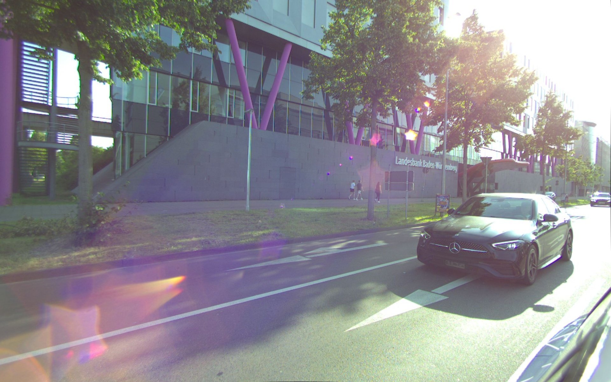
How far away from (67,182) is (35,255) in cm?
2781

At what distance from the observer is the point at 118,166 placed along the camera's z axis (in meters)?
19.2

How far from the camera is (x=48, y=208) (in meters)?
13.7

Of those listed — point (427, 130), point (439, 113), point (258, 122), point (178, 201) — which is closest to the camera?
point (178, 201)

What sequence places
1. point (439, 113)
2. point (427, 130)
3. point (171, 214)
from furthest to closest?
point (427, 130), point (439, 113), point (171, 214)

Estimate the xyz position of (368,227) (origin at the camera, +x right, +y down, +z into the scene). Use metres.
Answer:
(2.35, 1.36, 11.07)

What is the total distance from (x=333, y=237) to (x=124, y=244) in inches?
218

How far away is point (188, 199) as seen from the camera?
762 inches

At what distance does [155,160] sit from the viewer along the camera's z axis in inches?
712

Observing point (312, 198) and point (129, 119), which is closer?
point (129, 119)

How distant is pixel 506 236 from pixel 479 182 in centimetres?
5089

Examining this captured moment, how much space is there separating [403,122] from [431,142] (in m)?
6.67

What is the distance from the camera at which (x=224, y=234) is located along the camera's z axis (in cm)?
893

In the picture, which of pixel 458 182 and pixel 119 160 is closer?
pixel 119 160

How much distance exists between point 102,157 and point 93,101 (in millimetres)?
26483

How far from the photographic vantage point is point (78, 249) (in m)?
6.67

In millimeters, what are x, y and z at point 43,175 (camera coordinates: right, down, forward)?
(-16698, -740, 20462)

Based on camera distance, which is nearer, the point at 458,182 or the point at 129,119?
the point at 129,119

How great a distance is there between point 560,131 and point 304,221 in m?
31.9

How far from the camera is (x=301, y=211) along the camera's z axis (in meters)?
15.5

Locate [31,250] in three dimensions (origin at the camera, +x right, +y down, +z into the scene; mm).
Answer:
(-5466, 1235, 6409)

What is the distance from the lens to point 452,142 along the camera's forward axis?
2089 centimetres

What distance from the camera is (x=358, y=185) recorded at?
27329 mm
